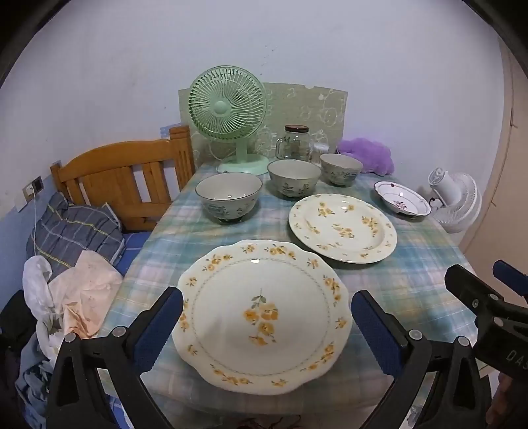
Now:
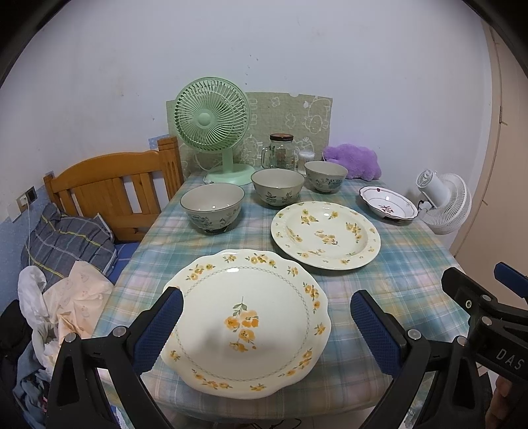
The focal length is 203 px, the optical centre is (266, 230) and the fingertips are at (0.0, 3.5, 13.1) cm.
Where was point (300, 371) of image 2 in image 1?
[322, 366]
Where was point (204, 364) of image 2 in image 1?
[222, 359]
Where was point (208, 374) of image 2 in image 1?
[227, 369]
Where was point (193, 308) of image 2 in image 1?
[210, 299]
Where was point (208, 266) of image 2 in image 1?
[225, 256]
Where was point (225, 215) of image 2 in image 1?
[243, 204]
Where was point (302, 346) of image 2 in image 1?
[323, 340]
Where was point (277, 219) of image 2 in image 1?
[295, 210]
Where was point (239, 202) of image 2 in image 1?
[257, 192]
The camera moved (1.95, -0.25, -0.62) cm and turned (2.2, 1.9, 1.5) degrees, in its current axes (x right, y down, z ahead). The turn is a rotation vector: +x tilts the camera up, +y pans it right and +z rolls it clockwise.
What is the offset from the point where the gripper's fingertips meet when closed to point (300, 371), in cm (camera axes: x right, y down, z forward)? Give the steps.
Same point in image 1: (322, 366)
Lens distortion: too large to triangulate
Depth by eye ≈ 16.1 cm
Right of the camera ≈ 3.3 cm
Down from the camera ≈ 13.8 cm
From the fingertips = (right, down, depth) - fingertips = (3.3, 13.8, 16.1) - (0.0, 3.5, 13.1) = (3.3, 10.3, 3.0) cm
Would the fingertips close on that exact spot? no
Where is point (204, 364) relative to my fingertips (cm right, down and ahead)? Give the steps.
Same point in image 1: (222, 359)
Lens distortion: too large to triangulate
Depth by eye ≈ 18.0 cm
Right of the camera ≈ -6.8 cm
Down from the camera ≈ 14.8 cm
From the fingertips = (right, down, depth) - fingertips = (-6.8, 14.8, 18.0) - (0.0, 3.5, 13.1) = (-6.8, 11.3, 4.9) cm
Would the fingertips close on that exact spot? no
